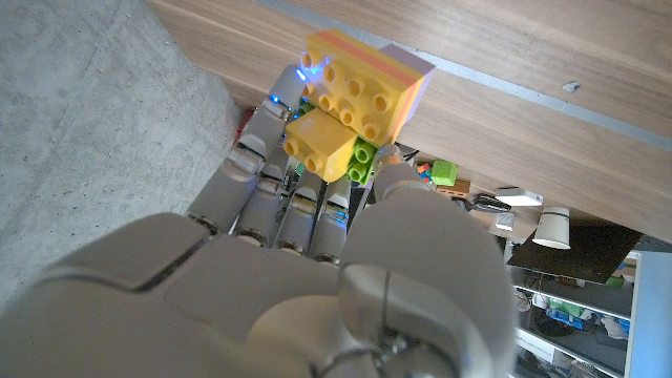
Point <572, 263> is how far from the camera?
The depth is 72.8 cm.
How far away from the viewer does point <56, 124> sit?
Somewhere near 33.9 cm.
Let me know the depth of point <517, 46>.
26.5 cm or so.
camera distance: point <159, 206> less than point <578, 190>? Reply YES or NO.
NO
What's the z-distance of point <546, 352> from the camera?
Approximately 182.7 cm.
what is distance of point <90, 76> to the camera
Approximately 36.3 cm.
